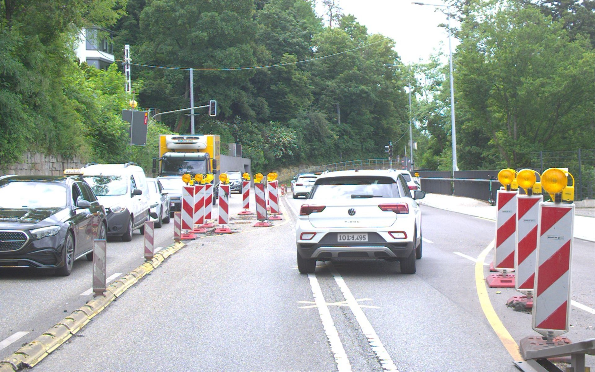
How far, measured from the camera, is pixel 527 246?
1170 cm

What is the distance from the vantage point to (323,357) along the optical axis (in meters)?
9.01

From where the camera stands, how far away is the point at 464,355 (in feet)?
29.4

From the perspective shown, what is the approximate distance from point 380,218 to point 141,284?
340cm

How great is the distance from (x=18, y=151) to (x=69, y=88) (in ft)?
32.4

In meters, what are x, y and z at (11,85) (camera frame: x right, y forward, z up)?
(-8.04, 30.01, 2.71)

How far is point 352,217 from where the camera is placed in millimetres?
14792

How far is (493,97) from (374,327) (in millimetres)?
35707

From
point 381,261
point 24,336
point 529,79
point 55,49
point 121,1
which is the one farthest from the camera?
point 529,79

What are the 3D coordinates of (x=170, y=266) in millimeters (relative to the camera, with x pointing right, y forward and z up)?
(-2081, 17665, -1386)

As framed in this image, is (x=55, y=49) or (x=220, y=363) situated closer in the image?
(x=220, y=363)

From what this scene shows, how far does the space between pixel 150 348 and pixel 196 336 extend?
86cm

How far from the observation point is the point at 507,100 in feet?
149

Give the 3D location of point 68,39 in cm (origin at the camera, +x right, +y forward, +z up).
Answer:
(-712, 3324, 445)

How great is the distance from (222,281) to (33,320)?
15.0ft

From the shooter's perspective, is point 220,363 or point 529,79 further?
point 529,79

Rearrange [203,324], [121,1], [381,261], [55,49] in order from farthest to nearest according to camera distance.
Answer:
[121,1]
[55,49]
[381,261]
[203,324]

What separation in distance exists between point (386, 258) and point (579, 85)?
96.8 feet

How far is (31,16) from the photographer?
3237cm

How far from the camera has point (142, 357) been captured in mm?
8901

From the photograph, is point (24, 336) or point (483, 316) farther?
point (483, 316)

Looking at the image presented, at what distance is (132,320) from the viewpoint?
11.1 metres

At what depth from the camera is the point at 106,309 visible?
464 inches
